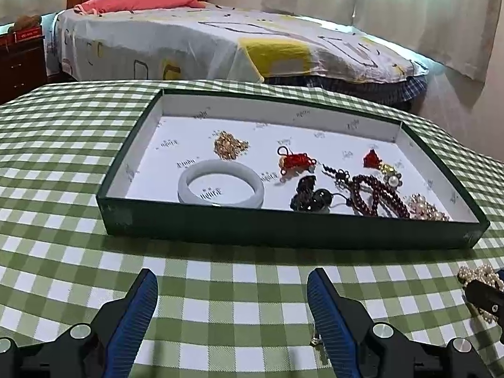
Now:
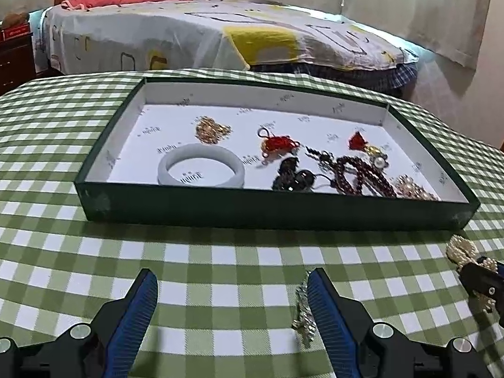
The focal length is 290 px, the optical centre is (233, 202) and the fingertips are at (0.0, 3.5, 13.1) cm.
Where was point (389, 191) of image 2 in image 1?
[403, 211]
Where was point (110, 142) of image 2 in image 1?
[130, 155]
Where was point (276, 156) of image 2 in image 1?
[293, 173]
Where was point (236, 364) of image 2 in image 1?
out of view
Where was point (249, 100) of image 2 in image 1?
[266, 115]
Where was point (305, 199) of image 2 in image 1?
[323, 220]
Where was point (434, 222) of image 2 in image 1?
[445, 242]
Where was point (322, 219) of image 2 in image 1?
[338, 239]
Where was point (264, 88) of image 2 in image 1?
[281, 103]
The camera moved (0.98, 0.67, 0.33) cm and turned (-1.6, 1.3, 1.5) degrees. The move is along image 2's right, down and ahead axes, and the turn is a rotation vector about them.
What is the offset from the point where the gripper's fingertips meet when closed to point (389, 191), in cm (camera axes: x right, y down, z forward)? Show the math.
In image 1: (403, 211)
Lens distortion: too large to triangulate
Depth ≈ 23.0 cm
Right of the camera ≈ 13.9 cm
Down from the camera ≈ -1.0 cm
Offset = (right, down, depth) - fingertips = (13.9, -1.0, 23.0) - (0.0, 3.5, 13.1) = (13.9, -4.5, 9.9) cm
Would the fingertips close on that exact spot? no
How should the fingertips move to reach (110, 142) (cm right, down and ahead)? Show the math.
In image 1: (130, 155)
Lens distortion: too large to triangulate
Depth ≈ 22.3 cm
Right of the camera ≈ -10.3 cm
Down from the camera ≈ -5.0 cm
Offset = (right, down, depth) - fingertips = (-10.3, -5.0, 22.3) - (0.0, 3.5, 13.1) = (-10.3, -8.5, 9.2) cm
Would the fingertips close on that exact spot? no
